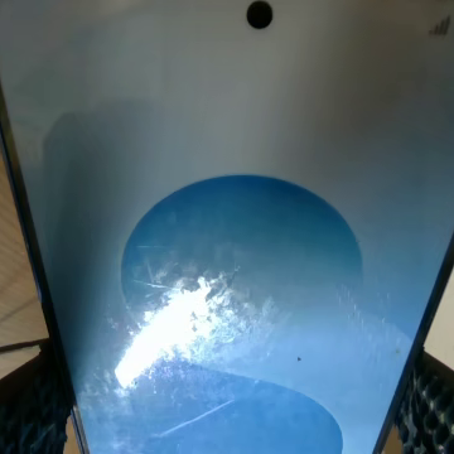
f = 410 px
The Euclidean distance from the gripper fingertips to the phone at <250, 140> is 5.6cm.
